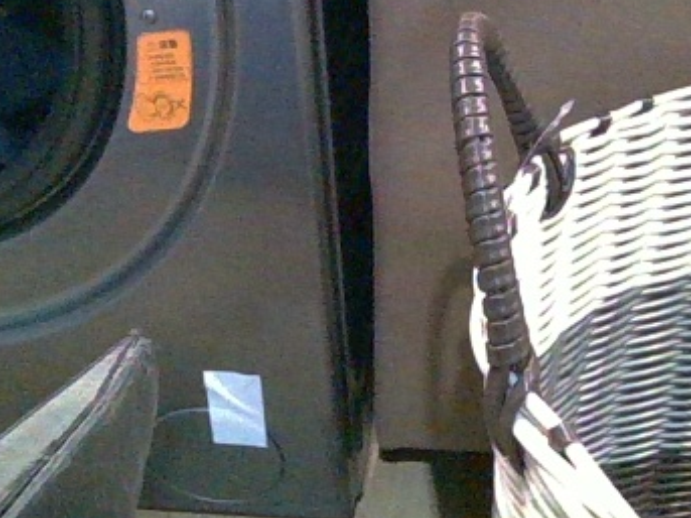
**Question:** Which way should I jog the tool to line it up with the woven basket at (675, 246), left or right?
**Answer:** right

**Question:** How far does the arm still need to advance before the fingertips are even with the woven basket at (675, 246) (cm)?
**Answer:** 29.7

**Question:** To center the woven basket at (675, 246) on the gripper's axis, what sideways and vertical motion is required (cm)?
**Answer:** 14.6 right, 19.5 down

